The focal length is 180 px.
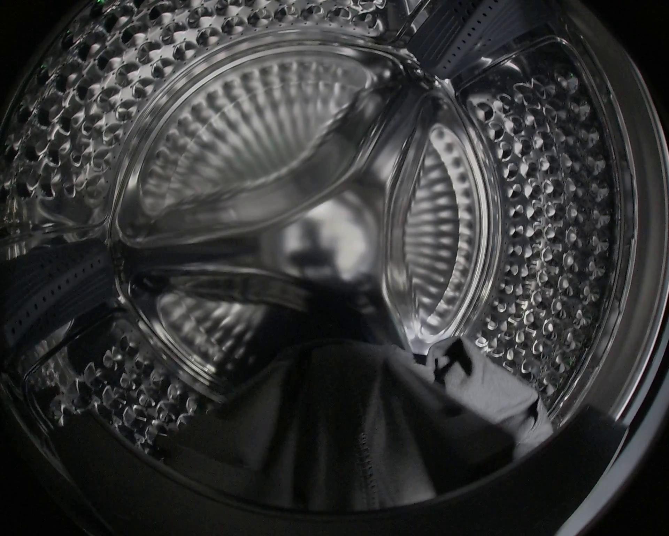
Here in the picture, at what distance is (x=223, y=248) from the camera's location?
0.467ft

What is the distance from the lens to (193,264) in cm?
14.8

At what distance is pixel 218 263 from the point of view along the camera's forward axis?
5.78 inches

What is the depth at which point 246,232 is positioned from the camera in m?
0.140

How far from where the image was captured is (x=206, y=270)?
0.149 meters

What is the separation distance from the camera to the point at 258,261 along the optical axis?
14.1 centimetres
